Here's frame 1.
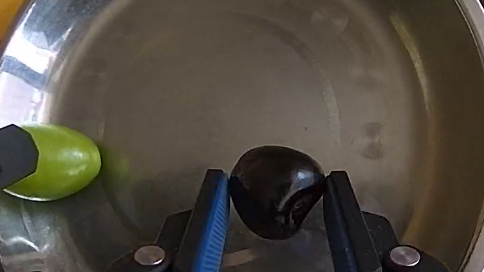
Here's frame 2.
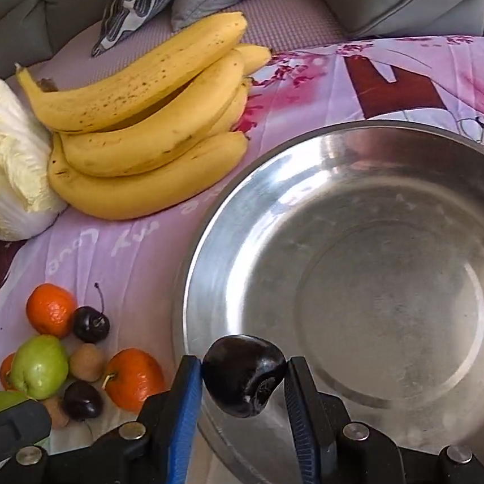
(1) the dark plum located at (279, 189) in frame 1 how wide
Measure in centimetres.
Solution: 2.6 cm
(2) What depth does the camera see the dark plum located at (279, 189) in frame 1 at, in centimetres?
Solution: 10.5 cm
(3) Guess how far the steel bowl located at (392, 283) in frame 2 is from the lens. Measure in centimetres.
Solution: 18.5 cm
